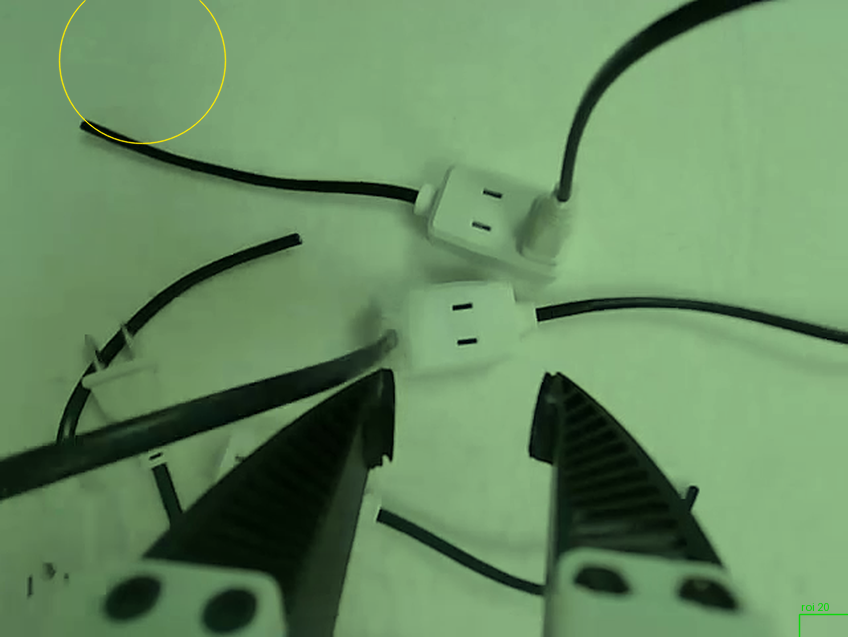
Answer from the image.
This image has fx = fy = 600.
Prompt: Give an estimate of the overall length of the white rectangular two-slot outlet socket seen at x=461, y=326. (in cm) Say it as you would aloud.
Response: Five centimetres

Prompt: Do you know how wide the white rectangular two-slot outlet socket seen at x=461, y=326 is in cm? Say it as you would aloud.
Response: Three centimetres

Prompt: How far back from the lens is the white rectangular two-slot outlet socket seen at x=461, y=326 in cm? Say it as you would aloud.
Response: Twenty centimetres

